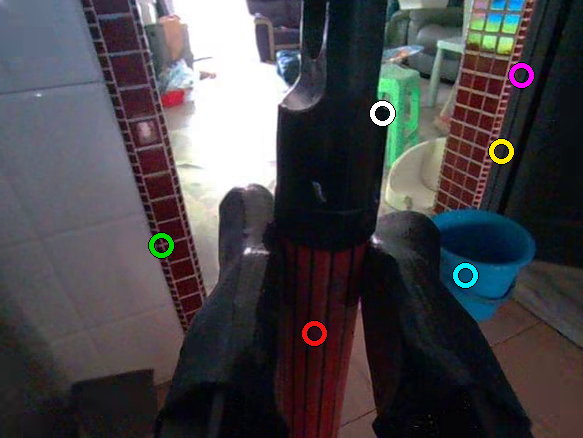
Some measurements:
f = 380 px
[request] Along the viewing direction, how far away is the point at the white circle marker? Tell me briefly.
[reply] Maybe 6.8 cm.
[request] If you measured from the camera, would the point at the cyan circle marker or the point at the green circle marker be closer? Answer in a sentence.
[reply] Pretty sure it's the point at the green circle marker.
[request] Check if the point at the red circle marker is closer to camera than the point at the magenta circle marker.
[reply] Yes
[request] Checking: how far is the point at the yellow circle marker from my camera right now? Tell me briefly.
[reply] 110.2 cm from the camera.
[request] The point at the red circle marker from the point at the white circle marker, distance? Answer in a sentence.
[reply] My estimate is 5.5 cm.
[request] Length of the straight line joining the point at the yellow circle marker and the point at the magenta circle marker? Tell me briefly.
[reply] Close to 21.0 cm.
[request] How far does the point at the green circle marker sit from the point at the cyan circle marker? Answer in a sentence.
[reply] That's roughly 73.0 cm.
